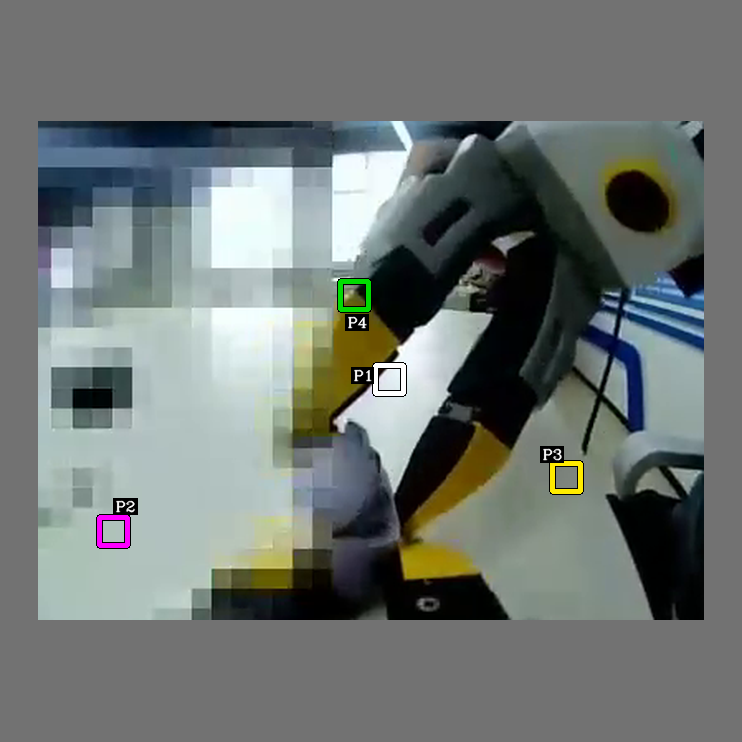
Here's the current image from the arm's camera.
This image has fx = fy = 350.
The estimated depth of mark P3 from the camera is 16.4 centimeters.
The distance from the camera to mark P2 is 10.6 centimeters.
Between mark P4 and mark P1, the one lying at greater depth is mark P1.
